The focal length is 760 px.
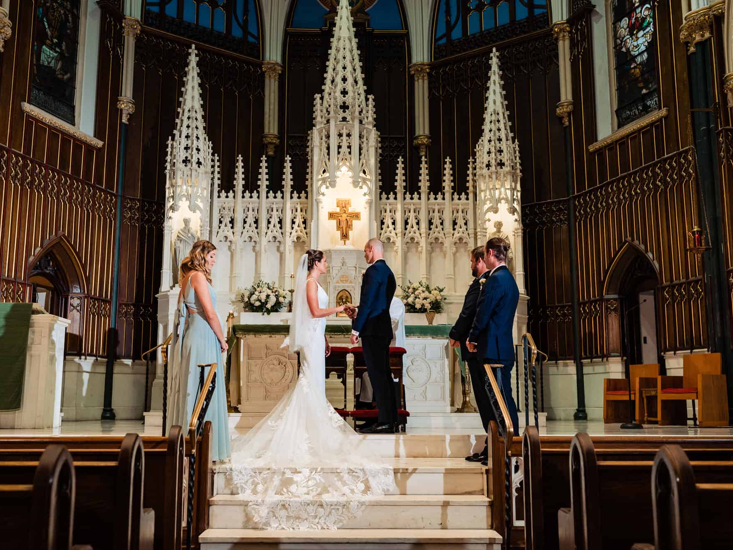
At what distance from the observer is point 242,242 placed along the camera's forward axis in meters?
11.3

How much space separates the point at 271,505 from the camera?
16.2ft

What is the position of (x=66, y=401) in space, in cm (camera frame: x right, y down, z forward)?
(-439, 186, 1109)

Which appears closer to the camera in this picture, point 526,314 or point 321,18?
point 526,314

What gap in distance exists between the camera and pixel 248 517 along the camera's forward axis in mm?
4948

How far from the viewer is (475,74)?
45.6ft

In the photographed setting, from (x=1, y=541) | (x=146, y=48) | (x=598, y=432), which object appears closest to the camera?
(x=1, y=541)

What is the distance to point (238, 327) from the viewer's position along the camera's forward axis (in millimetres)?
8944

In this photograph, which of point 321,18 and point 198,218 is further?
point 321,18

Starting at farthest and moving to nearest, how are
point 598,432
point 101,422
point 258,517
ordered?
point 101,422 → point 598,432 → point 258,517

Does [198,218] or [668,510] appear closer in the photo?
[668,510]

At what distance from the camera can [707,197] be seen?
386 inches

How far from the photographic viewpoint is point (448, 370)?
9.83m

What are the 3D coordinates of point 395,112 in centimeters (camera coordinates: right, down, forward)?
(55, -306, 1434)

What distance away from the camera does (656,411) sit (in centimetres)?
990

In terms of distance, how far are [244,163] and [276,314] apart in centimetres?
425

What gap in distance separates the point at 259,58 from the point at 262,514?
11.2 metres

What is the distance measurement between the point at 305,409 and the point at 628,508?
311 cm

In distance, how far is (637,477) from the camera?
338 centimetres

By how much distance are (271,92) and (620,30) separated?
6.17 metres

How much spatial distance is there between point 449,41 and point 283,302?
6710 mm

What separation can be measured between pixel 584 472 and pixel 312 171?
864 cm

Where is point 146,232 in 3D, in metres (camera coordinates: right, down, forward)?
(-3.66, -0.71, 12.61)
